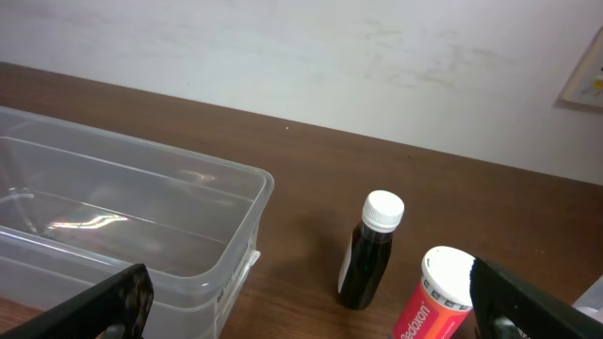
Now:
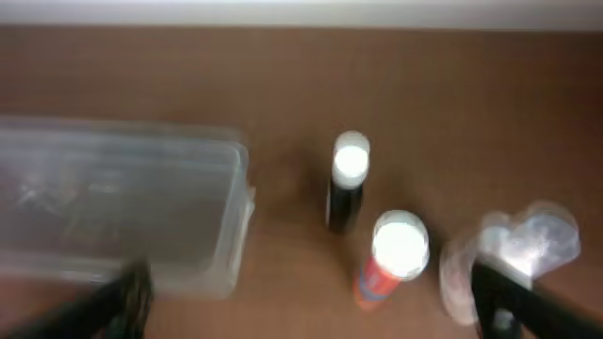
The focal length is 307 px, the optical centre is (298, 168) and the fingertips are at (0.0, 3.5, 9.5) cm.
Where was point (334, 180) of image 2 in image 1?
[365, 220]
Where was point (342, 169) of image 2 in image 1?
[375, 206]
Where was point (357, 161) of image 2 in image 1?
[392, 203]
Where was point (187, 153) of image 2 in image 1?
[208, 176]
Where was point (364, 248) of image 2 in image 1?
[378, 325]
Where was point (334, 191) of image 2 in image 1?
[359, 240]
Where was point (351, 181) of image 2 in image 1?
[386, 221]
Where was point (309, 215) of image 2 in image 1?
[317, 285]
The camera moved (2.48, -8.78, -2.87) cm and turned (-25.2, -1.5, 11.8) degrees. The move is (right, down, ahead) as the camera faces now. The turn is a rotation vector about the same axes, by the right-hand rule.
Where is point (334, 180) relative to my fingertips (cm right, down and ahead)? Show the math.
In image 1: (365, 220)
Lens distortion: small
With the camera's turn undone = (365, 220) rotated by (25.2, 1.5, -11.8) degrees = (371, 67)
Disparity in y = 67 − 180 = -113 px
Pixels from centre = 67 − 168 = -101 px
Depth = (focal length × move down − pixels from centre × move ahead) / disparity = (307 × (-8.78) − (-101) × (-2.87)) / (-113) = (-2695.46 − 289.87) / (-113) = -2985.33 / (-113) = 26.4 cm
Right of the camera = (x − centre x) × depth / focal length = (334 − 298) × 26.4 / 307 = 3.1 cm
Down from the camera = (y − centre y) × depth / focal length = (180 − 168) × 26.4 / 307 = 1.0 cm
From the fingertips = (right, down, depth) − fingertips = (3.1, 1.0, 26.4) − (0.0, 3.5, 9.5) = (3.1, -2.5, 16.9) cm
Between the fingers? no
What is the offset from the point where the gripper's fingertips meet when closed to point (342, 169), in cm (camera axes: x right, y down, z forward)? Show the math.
In image 1: (375, 206)
Lens distortion: small
With the camera's turn undone = (375, 206) rotated by (25.2, 1.5, -11.8) degrees = (380, 49)
Disparity in y = 49 − 169 = -120 px
Pixels from centre = 49 − 168 = -119 px
Depth = (focal length × move down − pixels from centre × move ahead) / disparity = (307 × (-8.78) − (-119) × (-2.87)) / (-120) = (-2695.46 − 341.53) / (-120) = -3036.99 / (-120) = 25.3 cm
Right of the camera = (x − centre x) × depth / focal length = (342 − 298) × 25.3 / 307 = 3.6 cm
Down from the camera = (y − centre y) × depth / focal length = (169 − 168) × 25.3 / 307 = 0.1 cm
From the fingertips = (right, down, depth) − fingertips = (3.6, 0.1, 25.3) − (0.0, 3.5, 9.5) = (3.6, -3.4, 15.8) cm
Between the fingers? no
